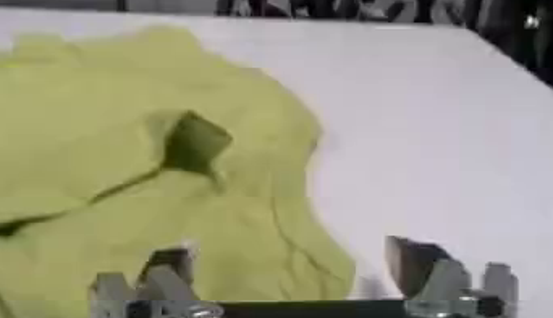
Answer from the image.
range delta the point at (204, 29) minus the point at (278, 136):
22.4 cm
range delta the point at (547, 108) minus the point at (447, 188):
10.0 cm
range delta the point at (57, 104) minus the point at (450, 210):
5.1 cm
the point at (547, 108) → the point at (57, 104) length:
38.8 cm
the point at (55, 76) observed depth:
39.3 cm
the point at (204, 29) / the point at (450, 210) distance:
35.2 cm
straight-line distance the point at (55, 76) to the point at (278, 136):
18.0 cm
